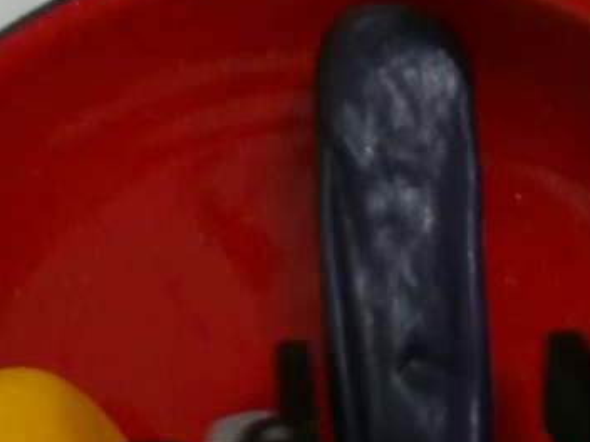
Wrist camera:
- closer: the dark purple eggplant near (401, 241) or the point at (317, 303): the dark purple eggplant near (401, 241)
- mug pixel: mug not visible
